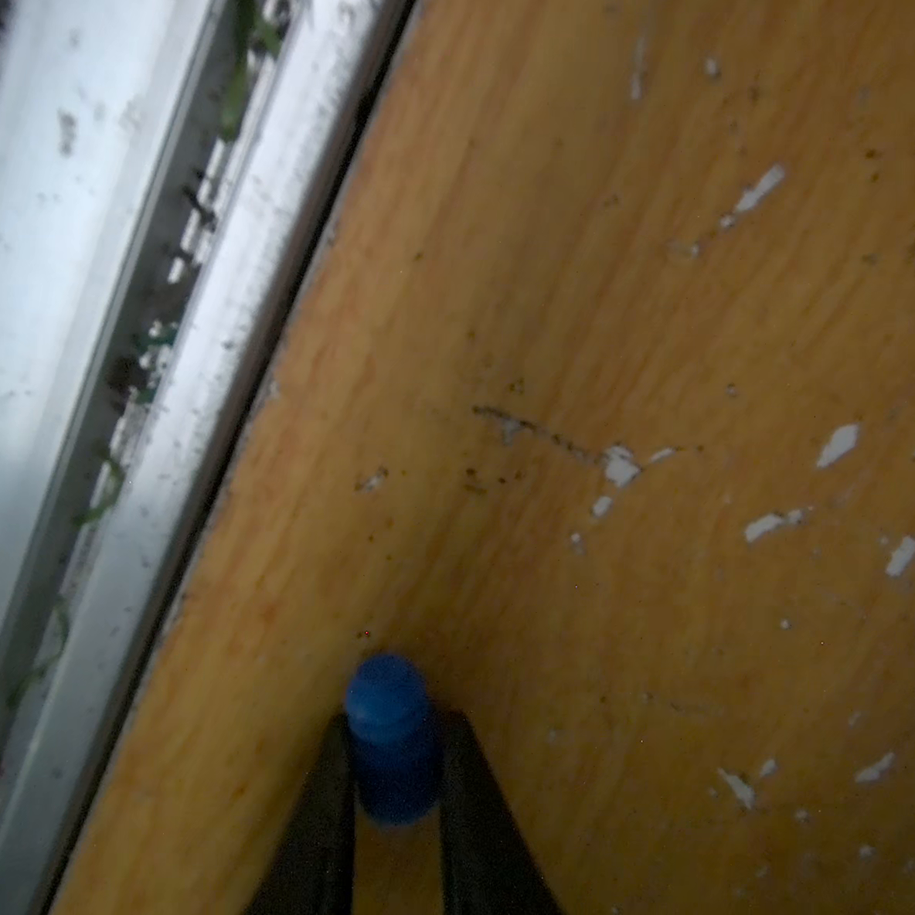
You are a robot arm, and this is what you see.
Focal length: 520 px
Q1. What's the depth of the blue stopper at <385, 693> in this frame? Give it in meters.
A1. 0.087 meters or so.

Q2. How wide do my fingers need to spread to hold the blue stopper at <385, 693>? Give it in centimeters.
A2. That'd be about 1.5 centimeters.

